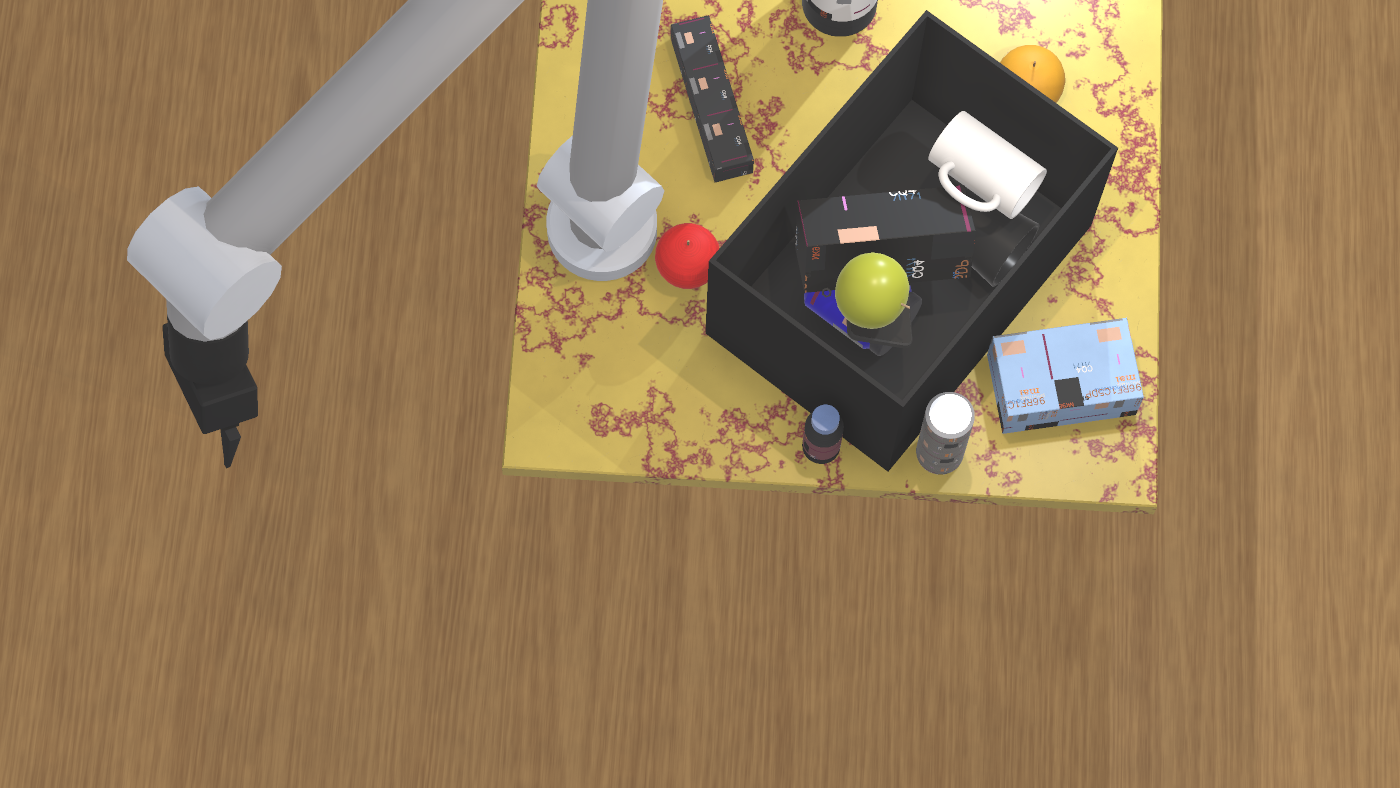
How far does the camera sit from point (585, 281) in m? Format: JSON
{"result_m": 3.52}
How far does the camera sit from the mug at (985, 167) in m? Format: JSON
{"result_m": 3.39}
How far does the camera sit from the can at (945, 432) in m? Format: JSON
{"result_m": 3.32}
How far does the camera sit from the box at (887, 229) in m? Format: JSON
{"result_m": 3.36}
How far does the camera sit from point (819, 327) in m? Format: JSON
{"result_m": 3.50}
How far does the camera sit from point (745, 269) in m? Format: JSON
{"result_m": 3.44}
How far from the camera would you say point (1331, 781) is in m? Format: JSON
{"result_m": 4.23}
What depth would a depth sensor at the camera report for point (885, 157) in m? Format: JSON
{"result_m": 3.57}
